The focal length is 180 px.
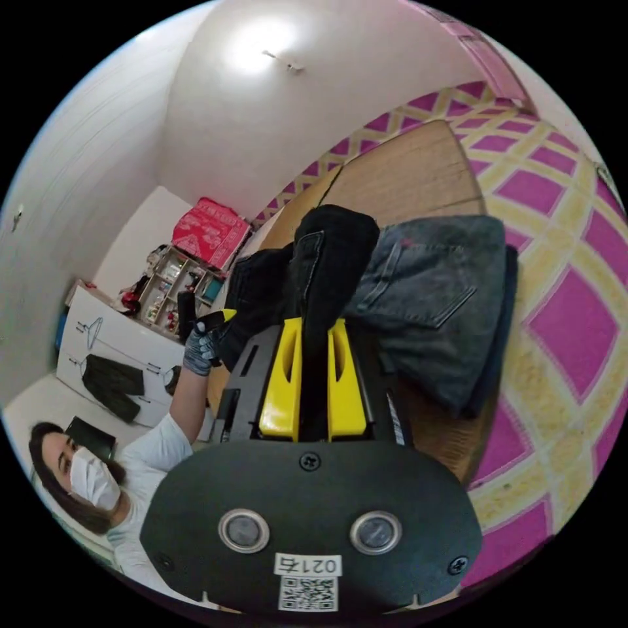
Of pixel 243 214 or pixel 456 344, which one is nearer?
pixel 456 344

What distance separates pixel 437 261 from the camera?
0.900 ft

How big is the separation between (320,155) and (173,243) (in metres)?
2.61

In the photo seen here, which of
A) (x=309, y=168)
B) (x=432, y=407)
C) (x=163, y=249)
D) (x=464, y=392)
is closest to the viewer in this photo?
(x=464, y=392)

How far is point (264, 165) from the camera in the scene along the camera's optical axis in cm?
172.7

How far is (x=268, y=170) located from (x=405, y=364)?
255.3 cm

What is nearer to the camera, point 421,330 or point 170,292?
point 421,330

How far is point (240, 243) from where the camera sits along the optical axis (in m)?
2.82

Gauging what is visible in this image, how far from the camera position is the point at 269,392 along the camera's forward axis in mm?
72

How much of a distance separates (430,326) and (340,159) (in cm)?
189.5

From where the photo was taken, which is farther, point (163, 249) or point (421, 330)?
point (163, 249)

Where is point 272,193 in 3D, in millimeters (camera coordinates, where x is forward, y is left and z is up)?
(2153, 603, 1732)

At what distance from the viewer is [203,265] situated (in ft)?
9.06

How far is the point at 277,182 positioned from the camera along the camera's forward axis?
1946 mm

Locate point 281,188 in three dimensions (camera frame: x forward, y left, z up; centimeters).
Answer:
(204.6, 45.6, 171.3)

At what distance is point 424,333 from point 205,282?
351.6 cm

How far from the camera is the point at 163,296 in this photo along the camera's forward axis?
2538mm

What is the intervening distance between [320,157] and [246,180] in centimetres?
119.1

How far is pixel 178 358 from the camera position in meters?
2.31

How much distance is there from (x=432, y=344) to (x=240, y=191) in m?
3.11

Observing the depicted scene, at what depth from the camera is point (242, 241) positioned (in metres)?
2.83

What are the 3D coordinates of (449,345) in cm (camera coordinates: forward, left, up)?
(20.8, -17.9, -3.4)

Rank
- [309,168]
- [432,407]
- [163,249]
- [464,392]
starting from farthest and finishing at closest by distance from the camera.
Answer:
1. [163,249]
2. [309,168]
3. [432,407]
4. [464,392]
